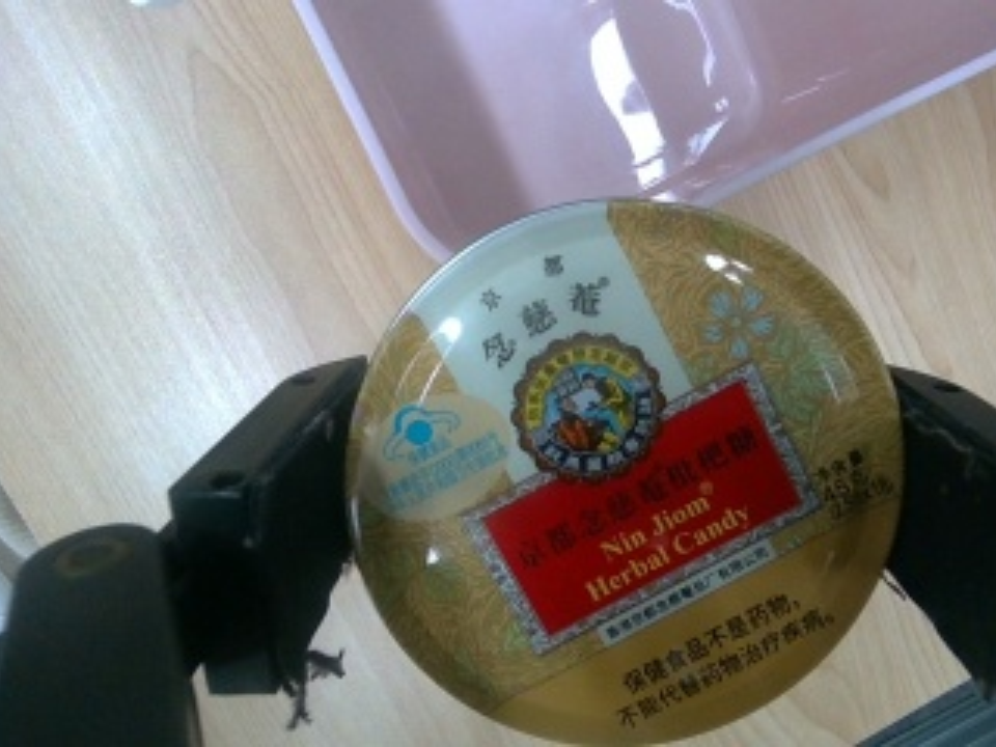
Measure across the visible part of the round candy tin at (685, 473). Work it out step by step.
Physical size ~ 6.5 cm
Endpoints: (350, 473), (901, 473)
Apparent size = 901 - 350 = 551 px
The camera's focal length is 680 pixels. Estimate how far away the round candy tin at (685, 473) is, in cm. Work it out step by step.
Distance = focal length * physical size / apparent size = 680 * 6.5 / 551 = 8.0 cm
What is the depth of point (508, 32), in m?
0.241
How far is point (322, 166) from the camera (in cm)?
23.9
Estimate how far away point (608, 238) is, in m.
0.073
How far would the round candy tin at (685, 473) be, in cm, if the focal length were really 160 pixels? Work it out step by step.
Distance = focal length * physical size / apparent size = 160 * 6.5 / 551 = 1.9 cm
